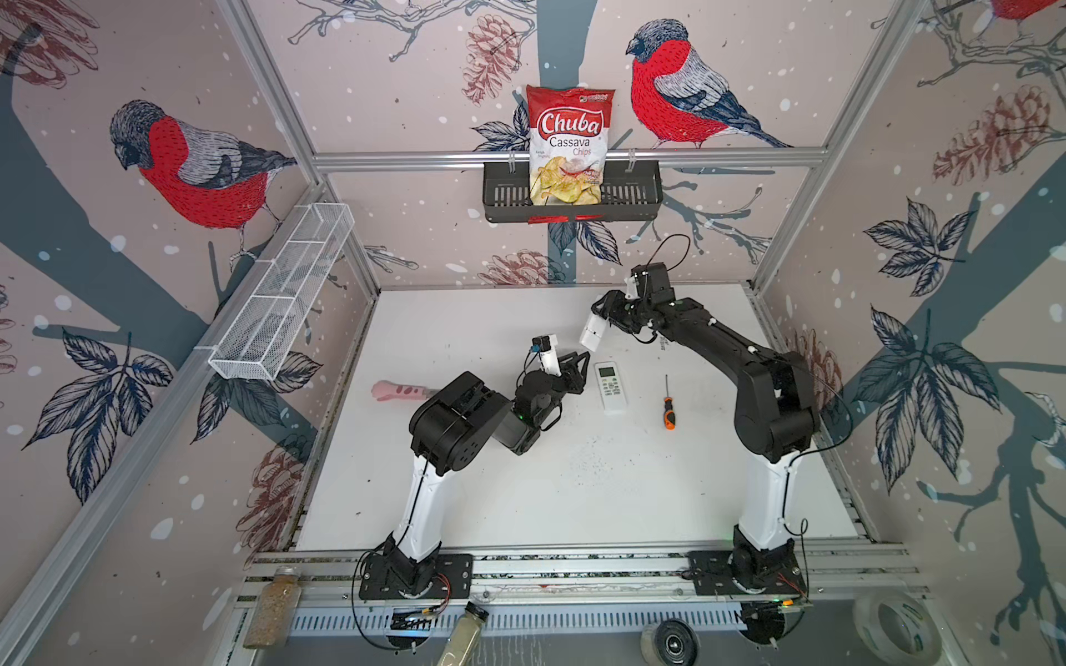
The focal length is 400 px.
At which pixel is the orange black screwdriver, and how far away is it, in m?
(670, 418), 0.946 m
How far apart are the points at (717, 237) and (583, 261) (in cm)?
38.8
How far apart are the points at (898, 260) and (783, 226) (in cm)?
37.3
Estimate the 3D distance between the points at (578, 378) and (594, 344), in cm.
11.9
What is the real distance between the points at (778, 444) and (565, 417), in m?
0.503
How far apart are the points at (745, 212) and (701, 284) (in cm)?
25.9
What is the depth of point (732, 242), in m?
1.173
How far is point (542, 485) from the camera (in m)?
0.855
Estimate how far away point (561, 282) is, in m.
1.276
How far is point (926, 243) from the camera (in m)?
0.705
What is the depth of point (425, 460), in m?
0.574
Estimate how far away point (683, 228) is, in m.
1.134
